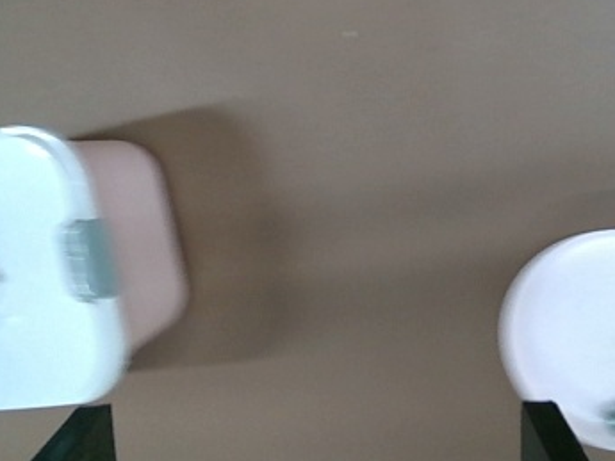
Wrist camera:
Operator: How far away does pixel (8, 173) sit from the point where this was shot? Use inches.
Robot: 23.0 inches
Operator: Estimate the camera's range to pixel (434, 412). Use inches.
Robot: 25.0 inches
Operator: From where the camera sits, does pixel (405, 381) lie nearer than pixel (139, 392)? Reply YES or NO.
Robot: YES
Operator: Tell me the distance between the camera and pixel (232, 136). Use inches.
Robot: 26.2 inches
Operator: I want to know how far pixel (150, 436) is from the camera. Use inches.
Robot: 30.8 inches
Operator: What's the z-distance of pixel (107, 180) from the camera? Use inches.
Robot: 23.9 inches
